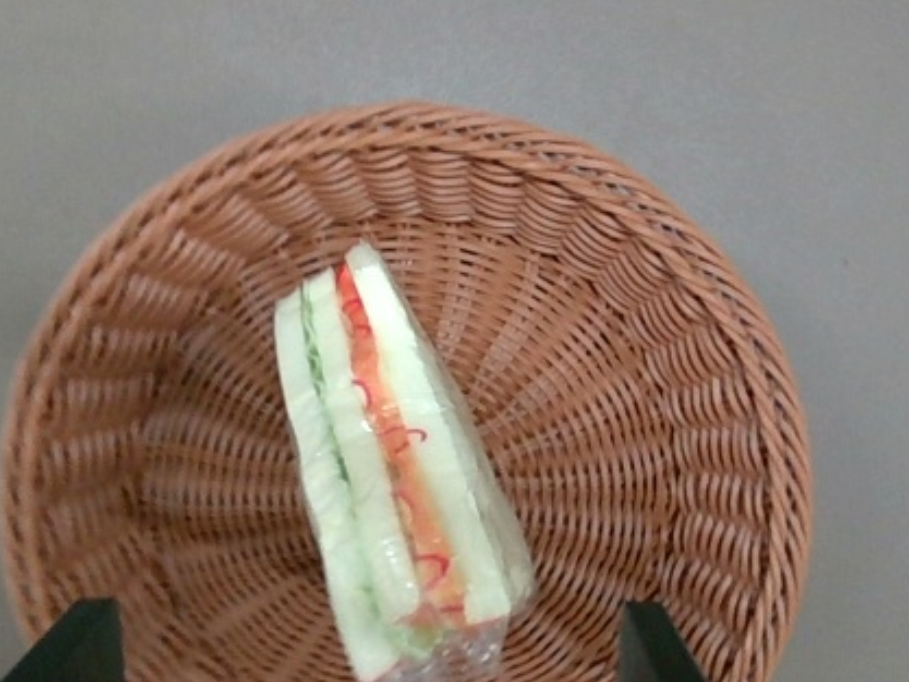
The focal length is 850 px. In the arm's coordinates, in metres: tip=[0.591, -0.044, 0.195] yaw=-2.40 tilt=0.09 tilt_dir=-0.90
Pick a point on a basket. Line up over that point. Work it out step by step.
Basket: at (615, 360)
Spot straight below the gripper: (394, 503)
Gap right in the image ≈ 0.085 m
Gap up in the image ≈ 0.031 m
Image right, in the arm's axes = (cos(yaw), sin(yaw)) = (cos(-2.40), sin(-2.40)) = (-0.737, -0.675)
Image up, in the arm's axes = (-sin(yaw), cos(yaw)) = (0.675, -0.737)
Move = gap right × image right + gap up × image up = 0.085 × (-0.737, -0.675) + 0.031 × (0.675, -0.737) = (-0.042, -0.080) m
New position = tip + move = (0.591, -0.044) + (-0.042, -0.080) = (0.549, -0.124) m
Distance to move = √((-0.042)² + (-0.080)²) = 0.090 m
Lined up before moving (within 0.02 m)? 0.090 ≥ 0.02, so no
